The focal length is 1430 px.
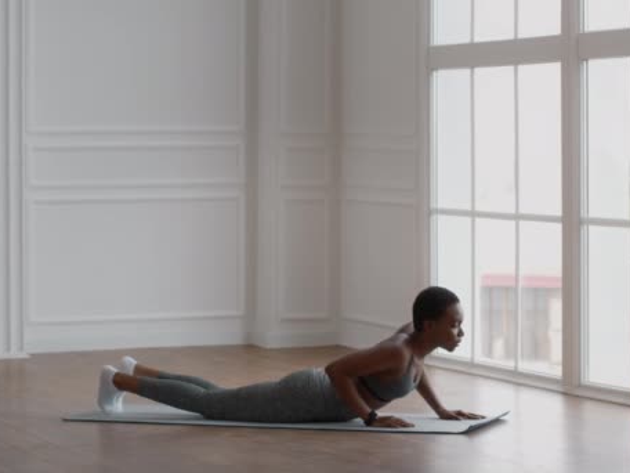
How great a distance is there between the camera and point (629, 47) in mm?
6603

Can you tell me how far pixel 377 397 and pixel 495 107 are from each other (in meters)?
2.15

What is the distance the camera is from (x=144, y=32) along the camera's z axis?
848cm

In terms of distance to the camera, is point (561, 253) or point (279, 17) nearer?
point (561, 253)

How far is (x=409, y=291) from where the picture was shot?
26.5 ft

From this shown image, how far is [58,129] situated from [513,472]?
411 centimetres

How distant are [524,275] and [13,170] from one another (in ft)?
9.68

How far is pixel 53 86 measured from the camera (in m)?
8.30

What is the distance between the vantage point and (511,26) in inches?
289

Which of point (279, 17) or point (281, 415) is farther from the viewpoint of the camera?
point (279, 17)

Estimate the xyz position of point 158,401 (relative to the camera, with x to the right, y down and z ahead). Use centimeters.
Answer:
(-67, 71, 614)

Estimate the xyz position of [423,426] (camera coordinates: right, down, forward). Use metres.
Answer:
(0.45, 0.79, 5.97)

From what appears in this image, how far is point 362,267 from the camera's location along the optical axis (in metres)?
8.55

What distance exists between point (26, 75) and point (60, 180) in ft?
2.08

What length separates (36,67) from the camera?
8256 millimetres

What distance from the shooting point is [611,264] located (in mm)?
6787

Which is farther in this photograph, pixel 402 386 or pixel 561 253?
pixel 561 253

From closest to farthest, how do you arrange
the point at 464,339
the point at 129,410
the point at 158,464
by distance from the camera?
the point at 158,464
the point at 129,410
the point at 464,339

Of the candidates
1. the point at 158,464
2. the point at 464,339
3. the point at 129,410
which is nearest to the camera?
the point at 158,464

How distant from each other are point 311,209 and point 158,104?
1.12 metres

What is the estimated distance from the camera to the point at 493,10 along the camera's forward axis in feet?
24.5

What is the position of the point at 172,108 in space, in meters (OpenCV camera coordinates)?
(-0.85, -0.76, 8.55)

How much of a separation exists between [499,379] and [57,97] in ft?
9.93
